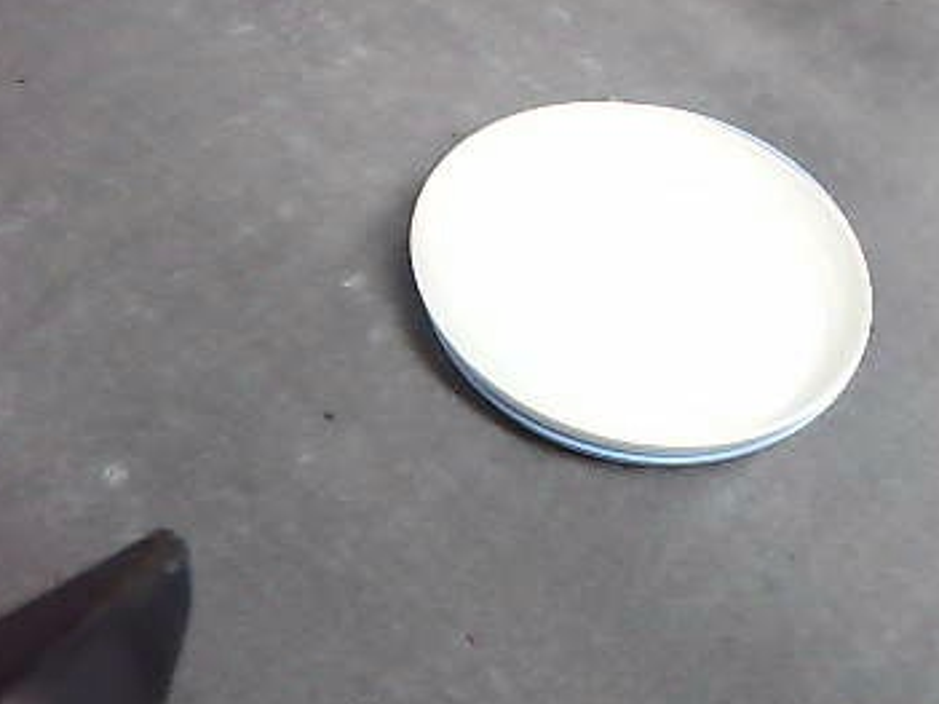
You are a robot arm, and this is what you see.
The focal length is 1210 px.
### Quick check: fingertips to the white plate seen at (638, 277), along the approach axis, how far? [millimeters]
Approximately 405 millimeters.

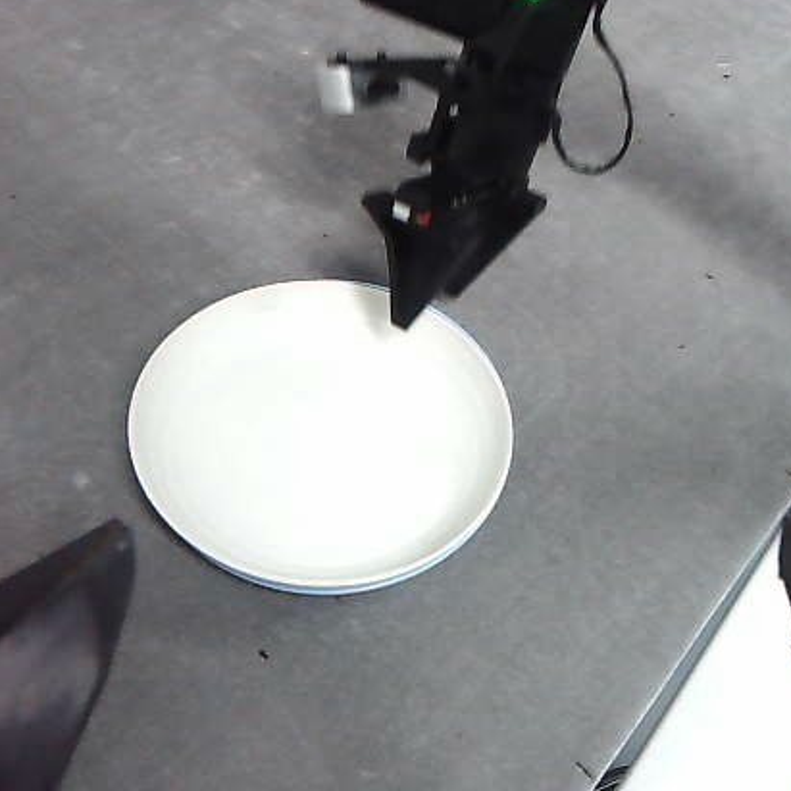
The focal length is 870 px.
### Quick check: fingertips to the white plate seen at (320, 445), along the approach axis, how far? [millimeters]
Approximately 332 millimeters.

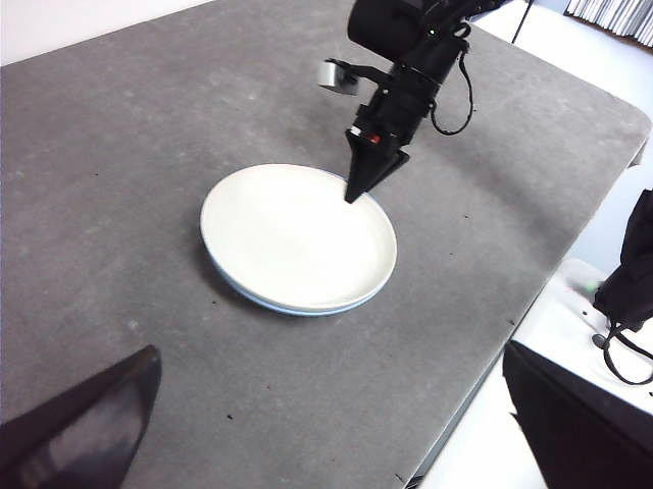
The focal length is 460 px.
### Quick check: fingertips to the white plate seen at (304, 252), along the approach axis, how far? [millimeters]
Approximately 377 millimeters.

